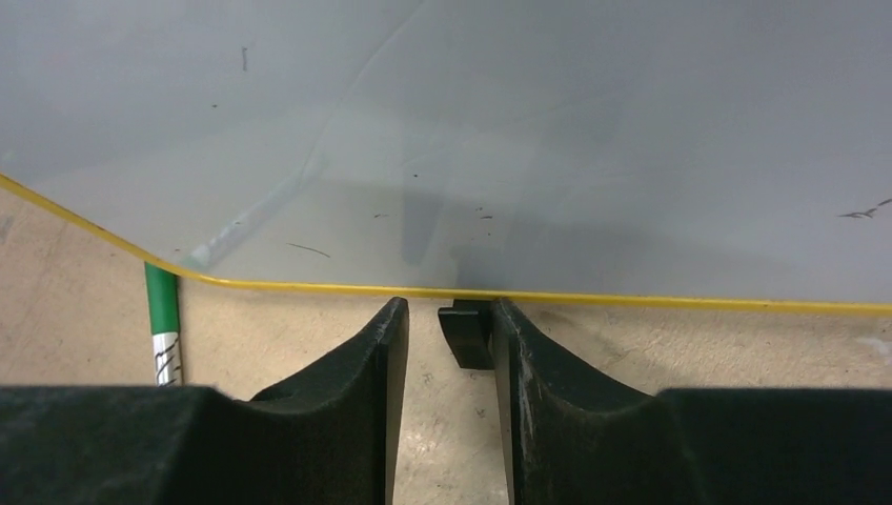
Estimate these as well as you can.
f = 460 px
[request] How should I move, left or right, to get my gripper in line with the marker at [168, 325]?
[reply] Left.
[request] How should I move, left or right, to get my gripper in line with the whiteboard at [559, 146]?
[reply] Right.
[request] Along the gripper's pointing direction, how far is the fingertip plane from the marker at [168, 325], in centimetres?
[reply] About 3.9 centimetres, forward only.
